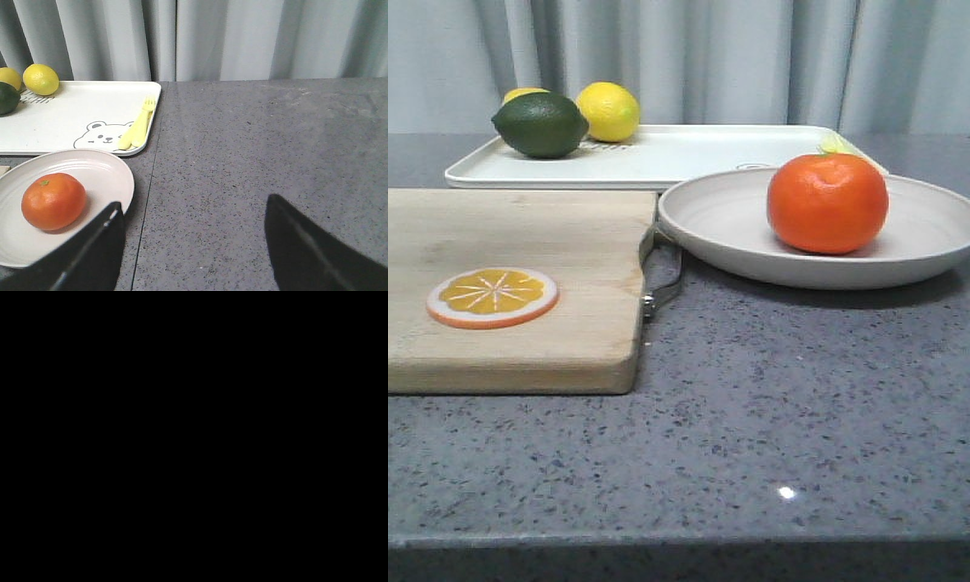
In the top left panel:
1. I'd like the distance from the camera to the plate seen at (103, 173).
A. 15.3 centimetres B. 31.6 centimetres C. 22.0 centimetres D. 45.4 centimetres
D
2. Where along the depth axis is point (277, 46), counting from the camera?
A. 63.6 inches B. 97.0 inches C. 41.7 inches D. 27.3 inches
D
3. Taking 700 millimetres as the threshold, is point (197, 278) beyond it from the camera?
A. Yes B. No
B
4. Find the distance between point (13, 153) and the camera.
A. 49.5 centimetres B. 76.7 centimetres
A
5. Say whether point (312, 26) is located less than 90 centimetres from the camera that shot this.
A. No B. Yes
B
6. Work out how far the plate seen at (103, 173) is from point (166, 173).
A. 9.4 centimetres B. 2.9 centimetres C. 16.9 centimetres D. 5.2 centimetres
A
